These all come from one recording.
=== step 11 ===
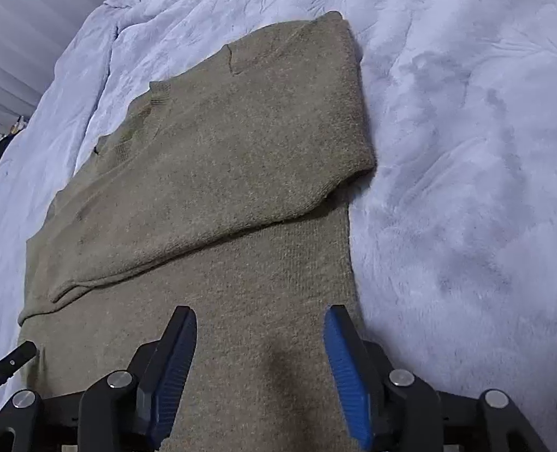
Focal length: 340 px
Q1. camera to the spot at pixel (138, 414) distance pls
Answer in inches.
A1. 2.6 inches

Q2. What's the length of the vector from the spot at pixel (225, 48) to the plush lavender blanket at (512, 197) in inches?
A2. 10.5 inches

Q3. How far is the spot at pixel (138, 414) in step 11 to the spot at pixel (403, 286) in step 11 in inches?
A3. 4.3 inches

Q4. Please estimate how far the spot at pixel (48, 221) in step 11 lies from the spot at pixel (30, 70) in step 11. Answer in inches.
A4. 70.2 inches

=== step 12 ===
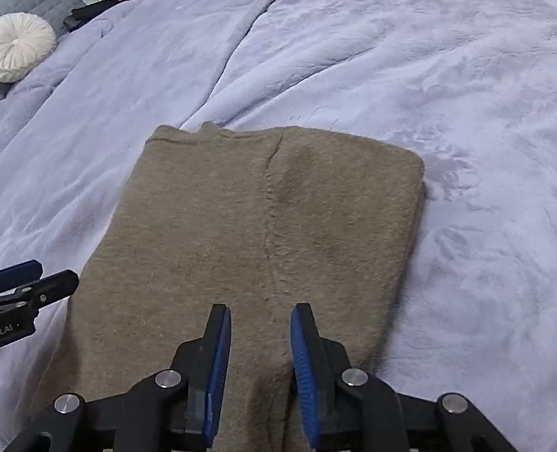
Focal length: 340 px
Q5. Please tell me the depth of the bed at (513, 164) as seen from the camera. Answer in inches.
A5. 8.1 inches

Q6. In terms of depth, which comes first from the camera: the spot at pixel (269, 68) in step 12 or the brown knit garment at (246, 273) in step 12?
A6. The brown knit garment at (246, 273) in step 12

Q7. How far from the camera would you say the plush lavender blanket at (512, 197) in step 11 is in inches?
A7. 4.4 inches

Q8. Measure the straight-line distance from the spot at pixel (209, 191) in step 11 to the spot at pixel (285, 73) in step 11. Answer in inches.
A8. 4.0 inches

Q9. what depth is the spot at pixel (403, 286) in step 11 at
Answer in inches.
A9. 5.2 inches

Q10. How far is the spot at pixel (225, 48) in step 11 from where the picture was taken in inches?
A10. 11.0 inches

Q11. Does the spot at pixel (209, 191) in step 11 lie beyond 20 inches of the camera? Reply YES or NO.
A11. NO

